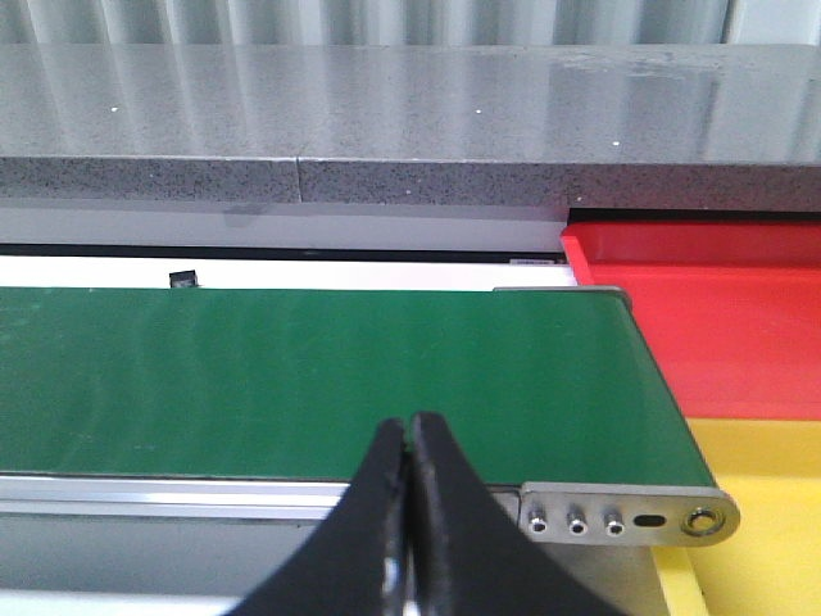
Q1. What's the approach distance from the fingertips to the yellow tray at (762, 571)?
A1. Around 12.4 centimeters forward.

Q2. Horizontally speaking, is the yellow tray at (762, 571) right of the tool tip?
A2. Yes

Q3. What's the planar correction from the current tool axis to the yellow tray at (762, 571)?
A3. Move the gripper 15.4 centimeters right and 14.3 centimeters down.

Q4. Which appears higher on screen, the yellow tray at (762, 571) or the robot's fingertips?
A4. The robot's fingertips are higher in the image.

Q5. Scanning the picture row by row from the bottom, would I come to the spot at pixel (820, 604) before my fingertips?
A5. Yes.

